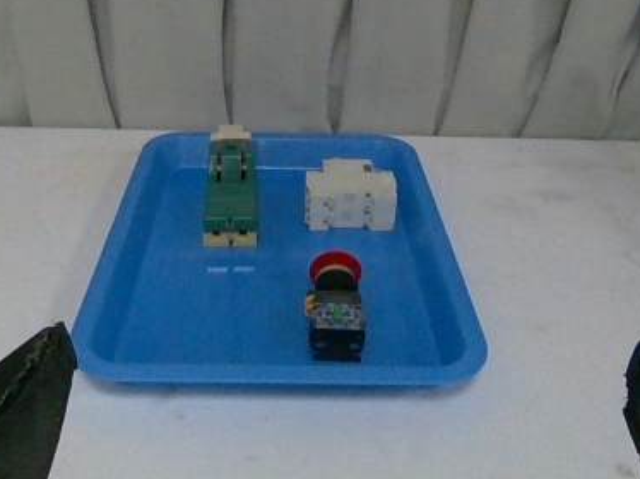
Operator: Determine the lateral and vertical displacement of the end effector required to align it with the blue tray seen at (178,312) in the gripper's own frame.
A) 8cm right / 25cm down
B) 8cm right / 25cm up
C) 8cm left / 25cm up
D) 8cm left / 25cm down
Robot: D)
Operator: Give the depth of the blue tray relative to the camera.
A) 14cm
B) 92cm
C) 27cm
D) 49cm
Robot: D)
